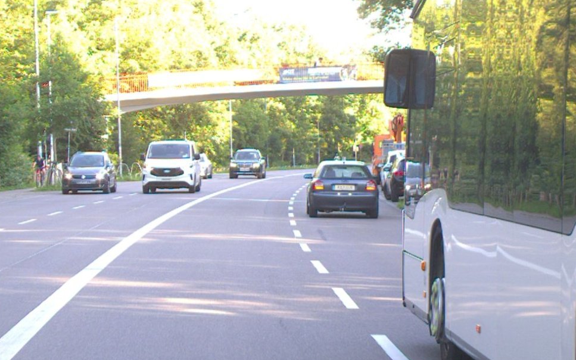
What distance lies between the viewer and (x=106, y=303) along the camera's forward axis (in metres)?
20.3

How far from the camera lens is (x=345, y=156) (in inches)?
1931

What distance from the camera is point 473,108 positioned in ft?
43.4

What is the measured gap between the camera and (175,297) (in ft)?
69.6

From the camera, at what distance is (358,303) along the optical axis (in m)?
21.1

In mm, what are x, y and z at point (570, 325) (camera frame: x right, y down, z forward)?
(1277, 651, 9279)

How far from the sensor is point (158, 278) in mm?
24392

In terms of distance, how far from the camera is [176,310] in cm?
1959

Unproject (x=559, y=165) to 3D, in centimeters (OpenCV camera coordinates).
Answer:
(128, -7, 973)

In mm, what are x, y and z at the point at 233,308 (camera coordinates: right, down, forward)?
(-534, 1252, 20068)

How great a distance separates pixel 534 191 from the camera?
10.9m

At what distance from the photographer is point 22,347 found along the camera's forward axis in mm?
15919
